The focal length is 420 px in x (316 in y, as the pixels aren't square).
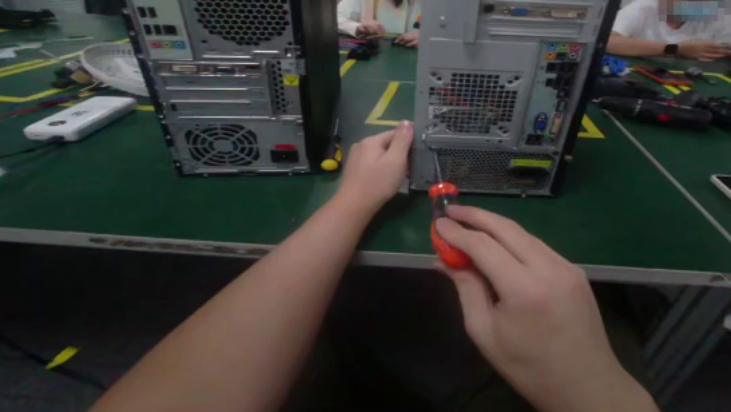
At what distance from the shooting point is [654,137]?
621mm

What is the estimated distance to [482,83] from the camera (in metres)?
0.39

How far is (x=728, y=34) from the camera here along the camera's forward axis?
1092 mm

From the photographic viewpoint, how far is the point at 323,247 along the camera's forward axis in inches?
15.04

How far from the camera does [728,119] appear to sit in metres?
0.63

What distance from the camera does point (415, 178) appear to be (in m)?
0.50

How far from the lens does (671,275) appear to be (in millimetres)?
409

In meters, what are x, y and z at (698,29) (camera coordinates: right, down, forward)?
(1.123, -0.759, 1.136)

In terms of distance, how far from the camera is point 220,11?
1.256 ft

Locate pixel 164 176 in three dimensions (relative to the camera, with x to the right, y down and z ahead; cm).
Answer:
(-24.6, -5.3, 57.2)

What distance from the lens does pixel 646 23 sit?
116.6cm

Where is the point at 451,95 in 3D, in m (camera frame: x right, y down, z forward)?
(0.086, -0.146, 0.404)
